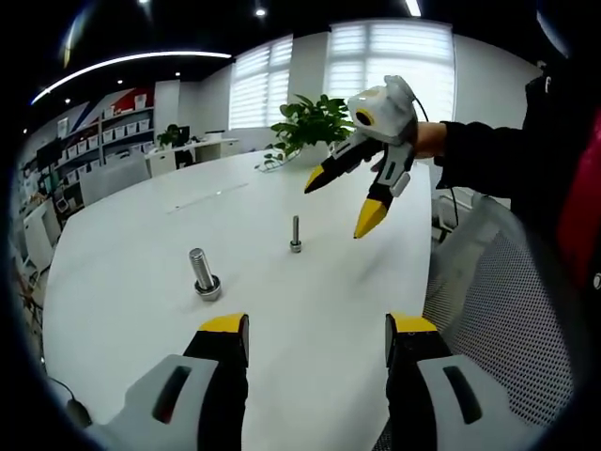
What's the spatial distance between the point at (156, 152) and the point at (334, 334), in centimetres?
336.8
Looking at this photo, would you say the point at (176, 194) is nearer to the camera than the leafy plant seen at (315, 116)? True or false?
True.
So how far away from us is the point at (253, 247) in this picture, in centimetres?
32.3
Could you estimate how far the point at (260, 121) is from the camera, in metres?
3.161
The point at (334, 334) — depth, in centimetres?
19.1
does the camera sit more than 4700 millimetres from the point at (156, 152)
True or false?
False.
